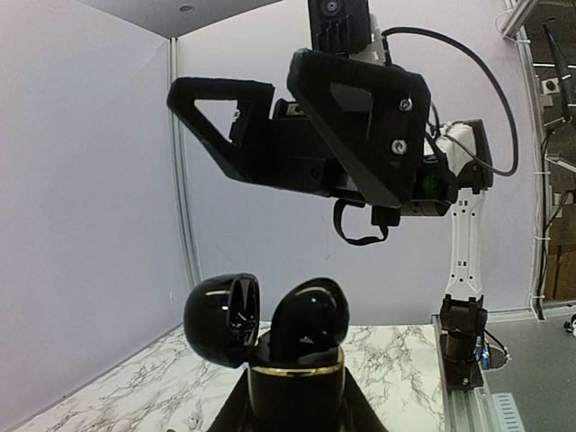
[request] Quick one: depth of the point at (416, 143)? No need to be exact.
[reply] Maybe 13 cm.
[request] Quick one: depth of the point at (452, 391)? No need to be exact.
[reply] Maybe 42 cm.
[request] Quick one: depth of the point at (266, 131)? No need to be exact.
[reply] Maybe 19 cm.
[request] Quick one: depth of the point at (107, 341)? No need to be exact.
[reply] Maybe 62 cm.
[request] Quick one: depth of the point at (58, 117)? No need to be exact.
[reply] Maybe 52 cm.
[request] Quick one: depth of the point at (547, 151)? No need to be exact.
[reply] Maybe 54 cm.
